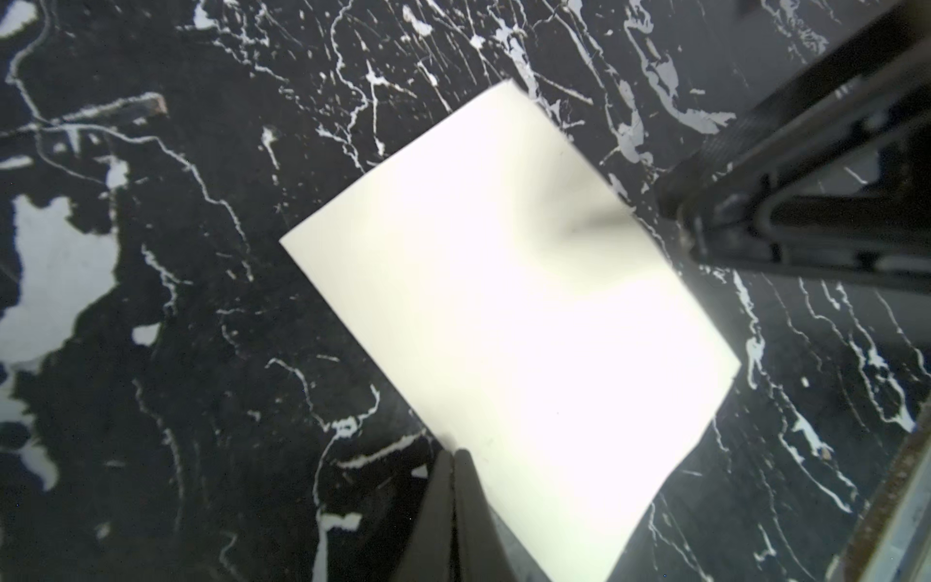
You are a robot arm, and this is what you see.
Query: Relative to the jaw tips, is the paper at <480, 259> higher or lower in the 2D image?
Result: higher
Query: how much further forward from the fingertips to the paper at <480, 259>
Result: 4.3 centimetres
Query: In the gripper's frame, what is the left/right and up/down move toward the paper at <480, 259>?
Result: 0.8 centimetres right / 4.4 centimetres up
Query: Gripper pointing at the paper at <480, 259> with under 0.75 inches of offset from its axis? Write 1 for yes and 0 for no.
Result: 0
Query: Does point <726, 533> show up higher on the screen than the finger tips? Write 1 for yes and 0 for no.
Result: 0
